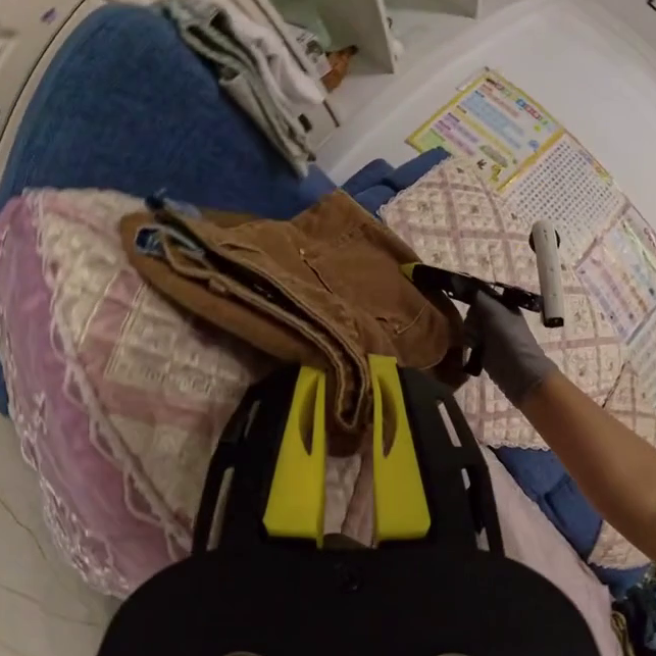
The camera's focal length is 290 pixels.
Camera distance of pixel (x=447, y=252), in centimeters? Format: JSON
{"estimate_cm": 124.1}
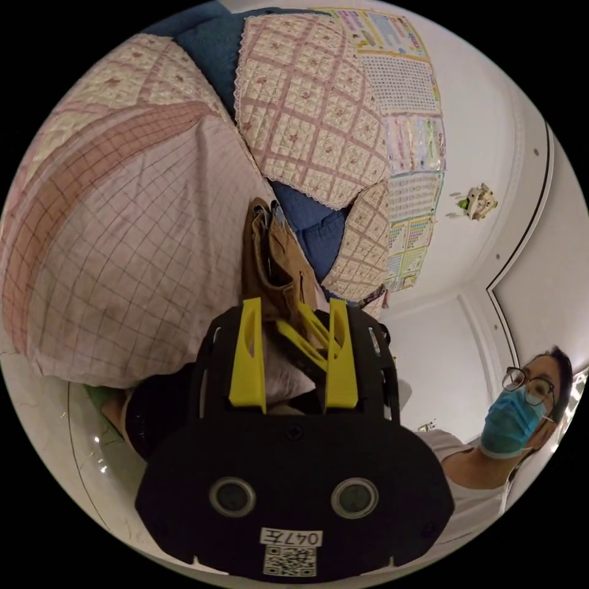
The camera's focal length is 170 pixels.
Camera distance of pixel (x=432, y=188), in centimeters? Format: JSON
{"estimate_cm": 176.9}
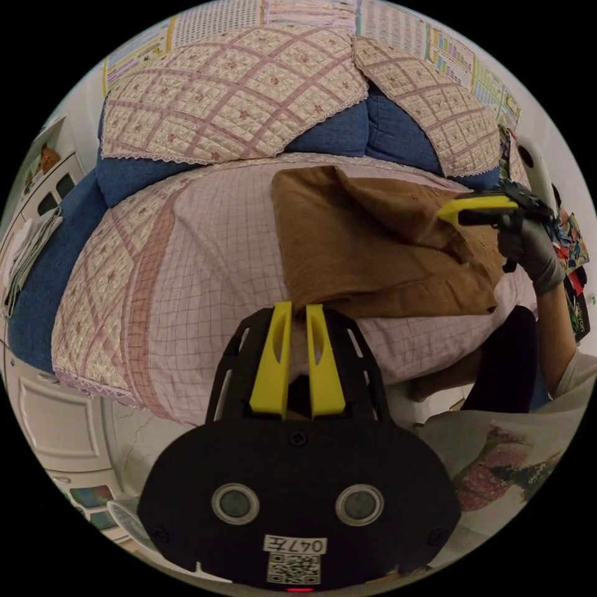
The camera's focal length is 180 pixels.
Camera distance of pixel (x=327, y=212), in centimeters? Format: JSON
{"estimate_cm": 47.9}
